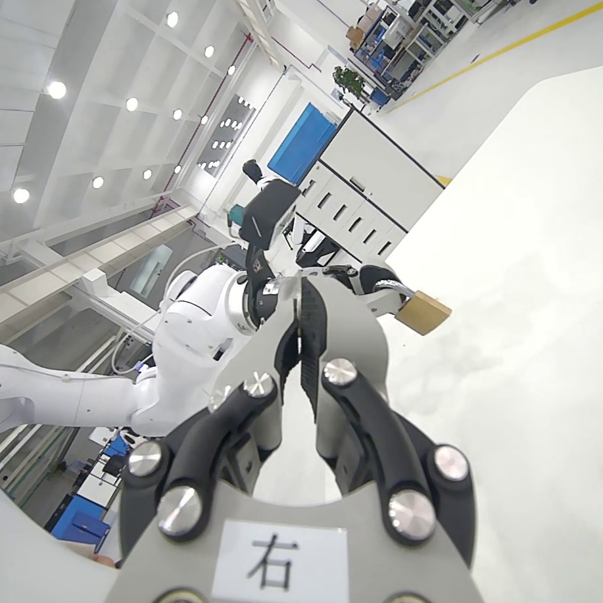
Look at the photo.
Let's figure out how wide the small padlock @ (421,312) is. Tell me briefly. Just about 3.6 cm.
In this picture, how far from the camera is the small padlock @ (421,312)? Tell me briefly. Maybe 27.4 cm.
